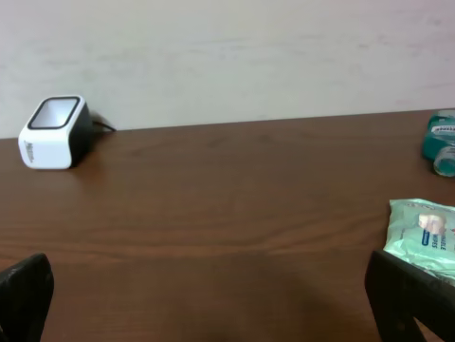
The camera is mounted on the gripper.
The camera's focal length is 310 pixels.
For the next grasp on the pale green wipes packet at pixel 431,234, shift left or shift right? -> right
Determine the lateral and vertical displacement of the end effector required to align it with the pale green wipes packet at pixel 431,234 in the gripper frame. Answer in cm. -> right by 20.7 centimetres; down by 9.9 centimetres
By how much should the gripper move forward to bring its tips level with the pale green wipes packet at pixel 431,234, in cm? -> 16.0 centimetres
